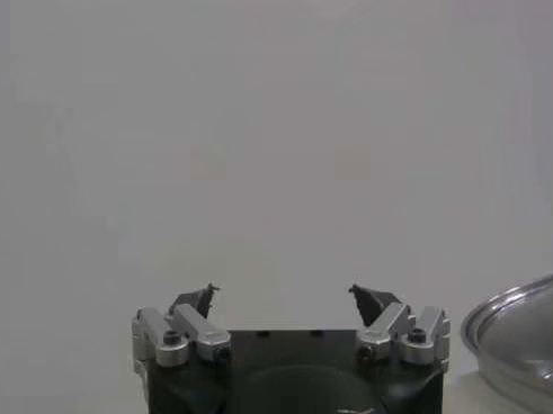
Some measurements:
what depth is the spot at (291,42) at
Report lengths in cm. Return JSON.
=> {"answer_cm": 53.6}
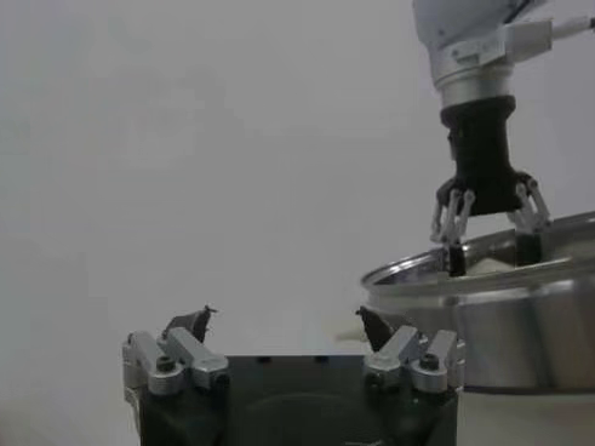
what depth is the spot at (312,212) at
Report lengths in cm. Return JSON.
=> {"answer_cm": 67.2}
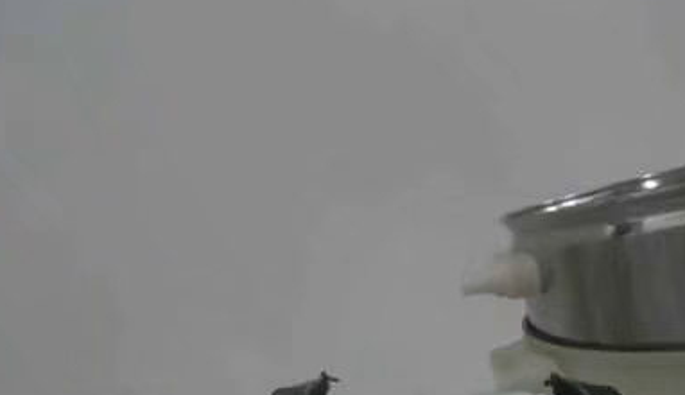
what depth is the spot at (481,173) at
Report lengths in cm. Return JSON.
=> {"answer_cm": 68.2}
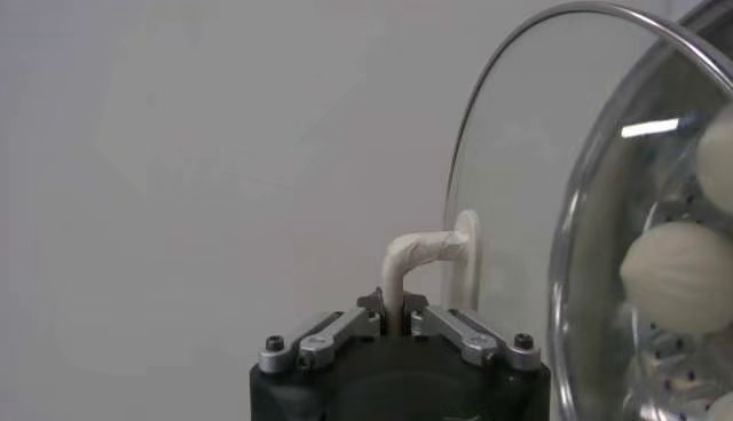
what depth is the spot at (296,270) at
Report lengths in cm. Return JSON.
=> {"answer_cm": 52.9}
